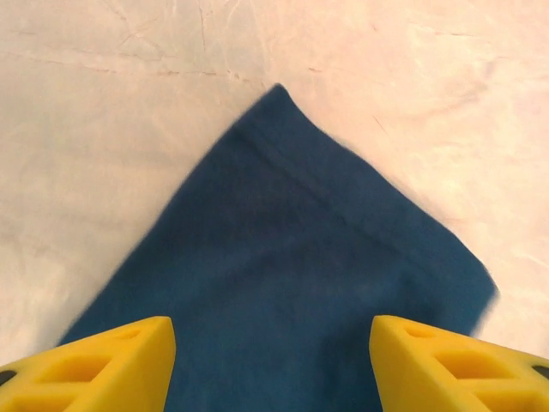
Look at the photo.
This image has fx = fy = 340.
Could you estimate how far the point at (430, 261) is from the camera? (Unit: centimetres) Just the number. 14.8
How far from the point at (298, 56) is the point at (508, 213)? (Unit: centimetres) Just the number. 12.3
What's the depth of the point at (61, 330) in this frame? (Unit: centimetres) Just the number. 11.7
Okay, the point at (38, 215) versus the point at (298, 56): which one's closer to the camera? point at (38, 215)
Seen from the camera, which is farther off, the point at (492, 179) or the point at (141, 160)? point at (492, 179)
Guess how far the point at (508, 213) is from the lens. (Unit: centimetres) Just the number. 16.0
